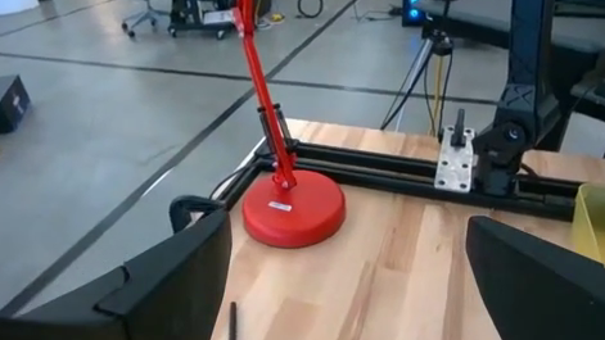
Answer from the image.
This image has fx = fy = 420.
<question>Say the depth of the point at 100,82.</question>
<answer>Close to 128.2 inches.</answer>
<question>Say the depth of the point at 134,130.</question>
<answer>Close to 102.9 inches.</answer>
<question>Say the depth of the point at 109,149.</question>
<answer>Close to 96.0 inches.</answer>
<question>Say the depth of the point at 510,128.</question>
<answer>Close to 20.0 inches.</answer>
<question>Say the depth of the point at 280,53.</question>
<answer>Close to 140.3 inches.</answer>
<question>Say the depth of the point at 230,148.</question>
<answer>Close to 93.5 inches.</answer>
